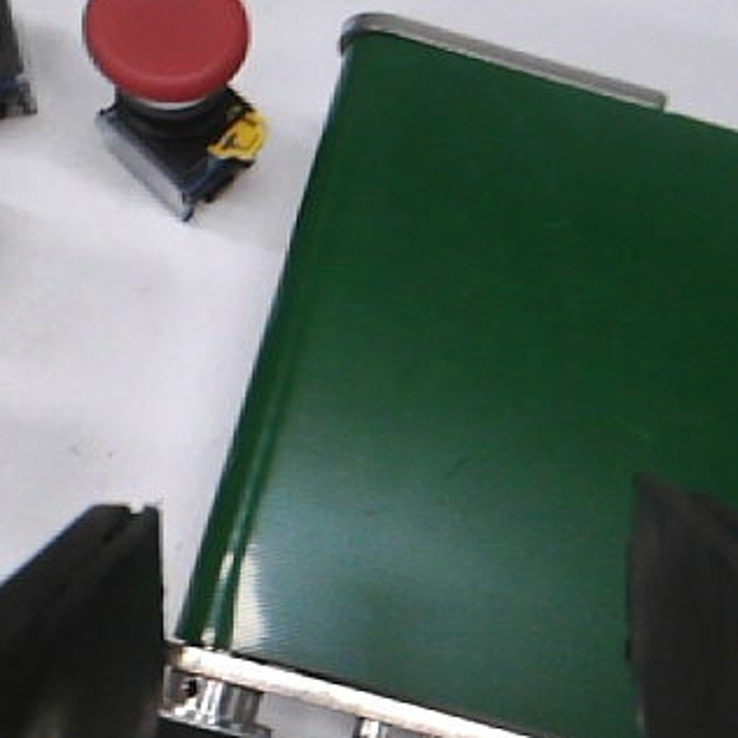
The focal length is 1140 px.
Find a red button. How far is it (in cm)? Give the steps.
Pixel: (166, 22)
Opposite edges: (85, 29), (248, 29)
Apparent size = 248 - 85 = 163 px
Real size: about 3.7 cm
Depth = focal length * real size / apparent size = 1140 * 3.7 / 163 = 25.9 cm
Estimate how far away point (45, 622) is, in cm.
9.0
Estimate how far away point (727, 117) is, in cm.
36.3
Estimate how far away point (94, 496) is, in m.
0.30
